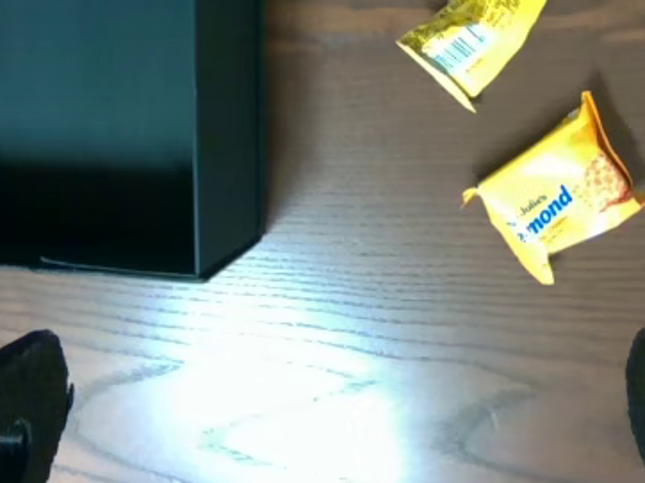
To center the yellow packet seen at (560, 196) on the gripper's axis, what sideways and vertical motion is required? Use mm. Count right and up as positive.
(101, -54)
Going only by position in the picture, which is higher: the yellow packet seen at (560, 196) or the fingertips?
the yellow packet seen at (560, 196)
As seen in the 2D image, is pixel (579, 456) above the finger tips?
no
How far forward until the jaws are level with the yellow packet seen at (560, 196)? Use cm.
16.4
